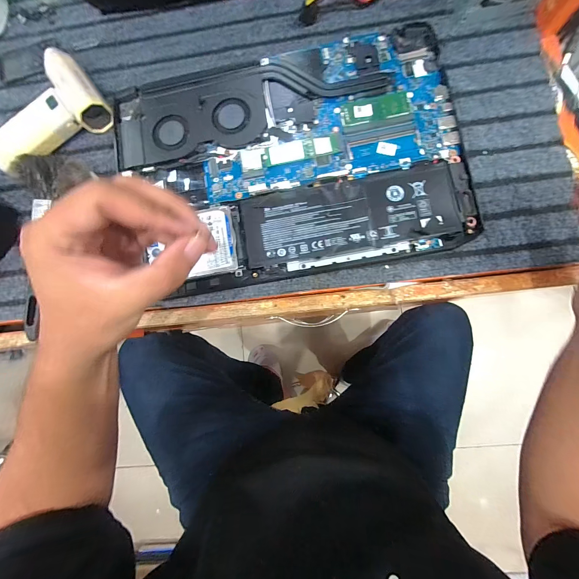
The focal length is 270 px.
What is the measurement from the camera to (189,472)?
1.432 ft

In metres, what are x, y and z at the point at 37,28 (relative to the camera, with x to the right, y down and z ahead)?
(-0.333, -0.346, 0.361)

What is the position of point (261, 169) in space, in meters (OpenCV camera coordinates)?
(-0.030, -0.129, 0.293)

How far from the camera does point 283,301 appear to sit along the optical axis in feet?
0.974

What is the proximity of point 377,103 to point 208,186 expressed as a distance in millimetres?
200

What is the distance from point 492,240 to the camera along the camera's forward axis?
0.281 metres

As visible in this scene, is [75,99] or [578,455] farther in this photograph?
[75,99]

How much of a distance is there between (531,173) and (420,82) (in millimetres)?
151

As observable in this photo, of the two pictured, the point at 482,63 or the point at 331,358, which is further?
the point at 331,358

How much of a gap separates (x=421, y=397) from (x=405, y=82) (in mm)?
448

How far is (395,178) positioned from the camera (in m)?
0.276

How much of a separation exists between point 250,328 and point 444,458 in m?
0.747

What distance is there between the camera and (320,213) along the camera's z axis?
276 mm

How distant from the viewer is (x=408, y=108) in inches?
11.32

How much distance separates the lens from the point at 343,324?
104.4 centimetres

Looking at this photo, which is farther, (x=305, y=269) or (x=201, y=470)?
(x=201, y=470)

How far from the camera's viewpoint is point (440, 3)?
1.039 ft

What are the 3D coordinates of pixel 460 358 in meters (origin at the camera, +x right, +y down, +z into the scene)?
(0.318, 0.127, 0.507)

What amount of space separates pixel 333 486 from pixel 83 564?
0.739 feet

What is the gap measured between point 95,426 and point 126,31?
463 millimetres

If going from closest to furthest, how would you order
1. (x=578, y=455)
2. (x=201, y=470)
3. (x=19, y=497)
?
(x=19, y=497)
(x=578, y=455)
(x=201, y=470)

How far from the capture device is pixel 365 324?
1.032m

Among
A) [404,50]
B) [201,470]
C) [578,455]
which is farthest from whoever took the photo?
[201,470]
